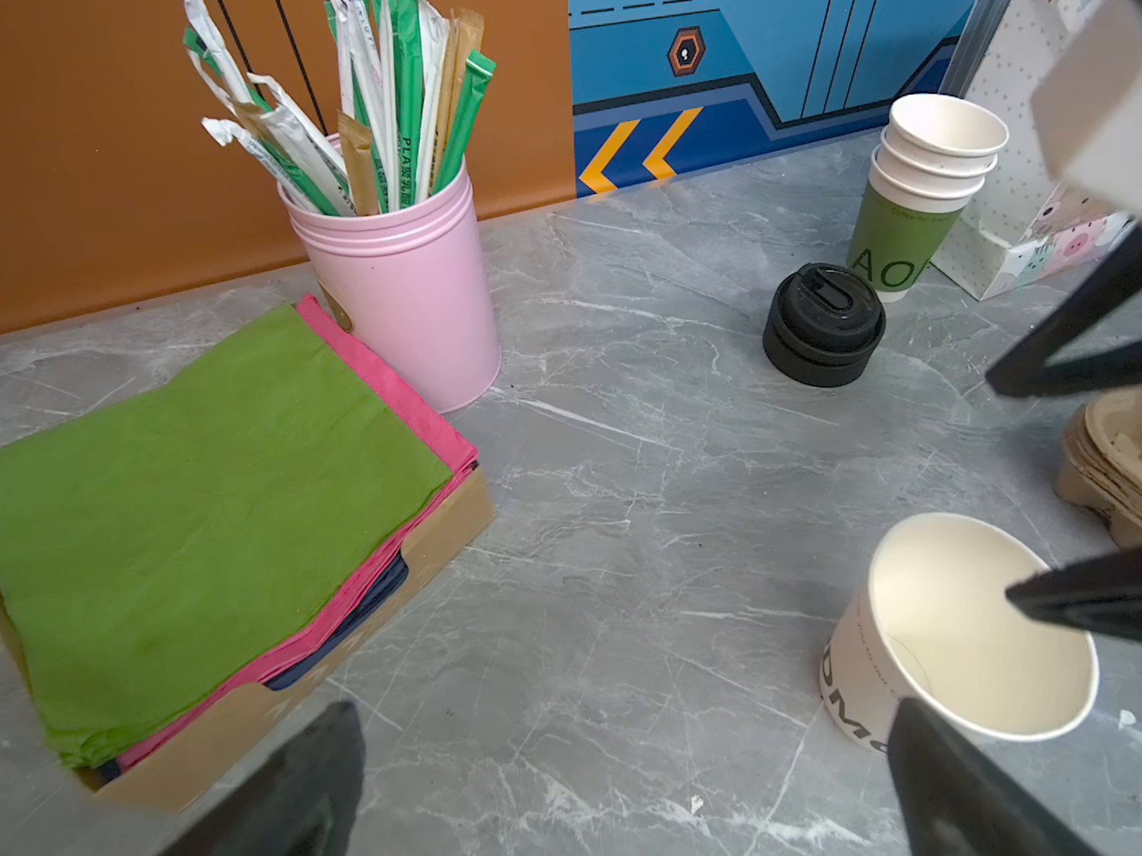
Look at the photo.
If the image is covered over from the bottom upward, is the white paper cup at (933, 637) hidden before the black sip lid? yes
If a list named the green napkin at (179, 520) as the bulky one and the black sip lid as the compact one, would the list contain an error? no
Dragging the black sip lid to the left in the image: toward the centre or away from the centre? toward the centre
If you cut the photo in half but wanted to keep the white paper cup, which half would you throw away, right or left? left
